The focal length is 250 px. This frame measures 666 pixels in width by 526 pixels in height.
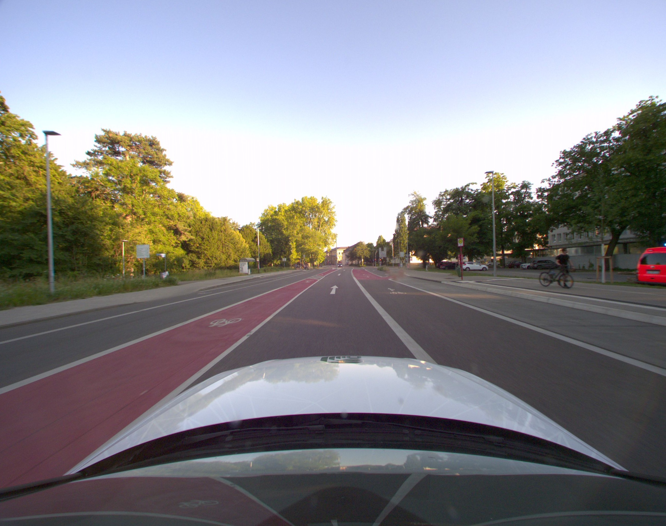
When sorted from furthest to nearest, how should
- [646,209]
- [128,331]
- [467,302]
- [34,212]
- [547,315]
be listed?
[646,209], [34,212], [467,302], [547,315], [128,331]

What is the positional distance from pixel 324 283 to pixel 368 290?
565cm

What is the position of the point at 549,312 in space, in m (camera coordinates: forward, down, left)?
(7.28, 1.46, -6.20)

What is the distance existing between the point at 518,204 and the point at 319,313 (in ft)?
191

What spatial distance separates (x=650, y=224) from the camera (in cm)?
2414

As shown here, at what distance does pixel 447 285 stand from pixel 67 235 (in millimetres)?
31785

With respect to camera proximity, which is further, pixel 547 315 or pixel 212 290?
pixel 212 290

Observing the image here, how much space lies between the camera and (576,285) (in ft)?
37.8

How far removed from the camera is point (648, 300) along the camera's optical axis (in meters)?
7.56

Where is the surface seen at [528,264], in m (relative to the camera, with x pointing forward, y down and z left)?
(42.34, 0.53, -32.45)

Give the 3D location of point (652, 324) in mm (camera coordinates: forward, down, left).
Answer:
(5833, 1447, -7368)

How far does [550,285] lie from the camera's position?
1237 cm

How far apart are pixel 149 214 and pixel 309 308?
34537mm

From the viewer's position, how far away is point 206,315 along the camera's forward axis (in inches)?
301

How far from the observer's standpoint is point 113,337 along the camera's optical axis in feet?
18.7

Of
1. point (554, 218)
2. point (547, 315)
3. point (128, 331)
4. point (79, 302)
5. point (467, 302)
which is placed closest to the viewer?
point (128, 331)

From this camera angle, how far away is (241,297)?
12.2 meters

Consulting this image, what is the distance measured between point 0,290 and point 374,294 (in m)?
16.8

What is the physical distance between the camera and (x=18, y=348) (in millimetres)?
5073

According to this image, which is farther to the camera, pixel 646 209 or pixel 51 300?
pixel 646 209

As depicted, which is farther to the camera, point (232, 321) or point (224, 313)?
point (224, 313)

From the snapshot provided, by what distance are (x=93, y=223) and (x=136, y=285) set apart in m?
11.1

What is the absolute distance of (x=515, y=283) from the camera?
45.7 ft
